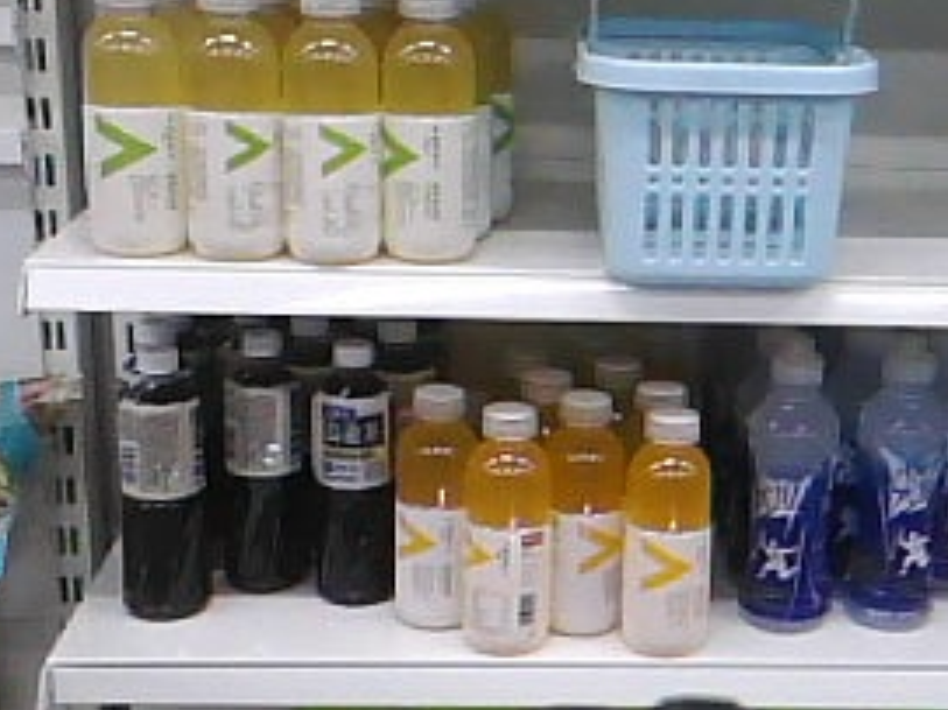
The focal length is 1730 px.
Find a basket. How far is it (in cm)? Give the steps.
Pixel: (725, 187)
Endpoints: (592, 125), (851, 125)
Span in the image = 851 - 592 = 259 px
True span ≈ 16.9 cm
Depth = focal length × true span / span in the image = 1730 × 16.9 / 259 = 112.9 cm
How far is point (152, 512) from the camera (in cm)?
128.6
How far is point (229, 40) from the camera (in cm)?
113.1
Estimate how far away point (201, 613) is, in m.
1.33
